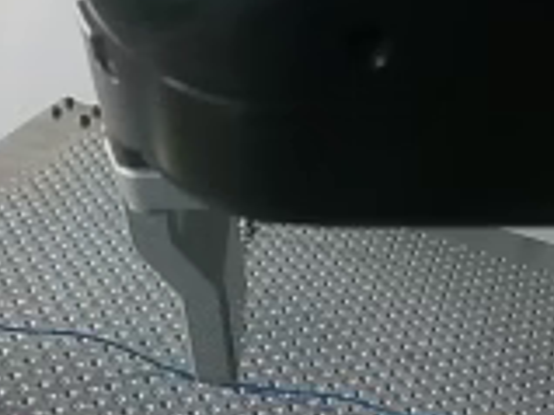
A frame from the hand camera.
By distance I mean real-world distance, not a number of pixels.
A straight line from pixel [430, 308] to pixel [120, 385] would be 292 mm long.
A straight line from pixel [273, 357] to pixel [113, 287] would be 141 mm long.
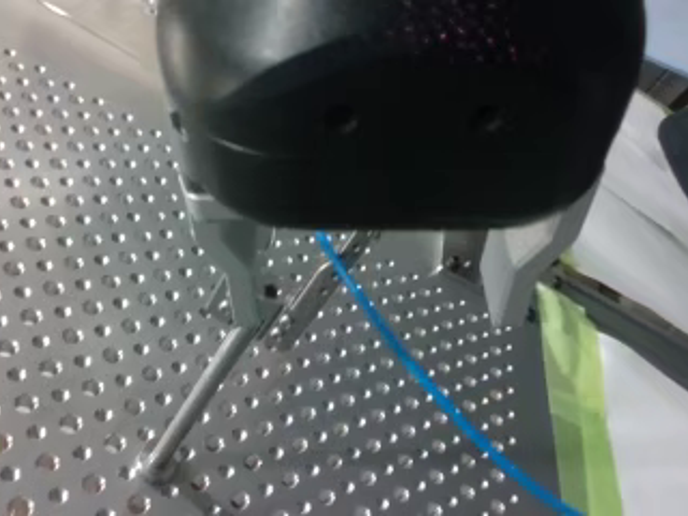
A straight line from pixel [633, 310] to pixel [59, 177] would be 486 mm long.
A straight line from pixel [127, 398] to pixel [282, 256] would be 145 mm long.
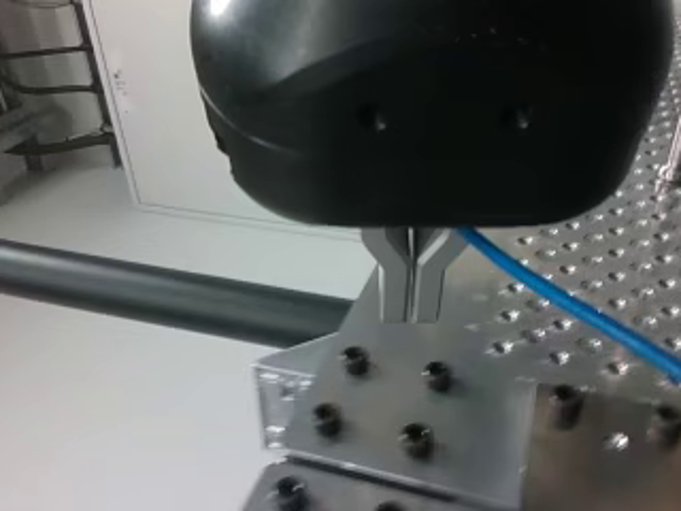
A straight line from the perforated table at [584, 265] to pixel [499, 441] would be 115 mm long.
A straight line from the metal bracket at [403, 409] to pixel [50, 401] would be 1182 mm long.
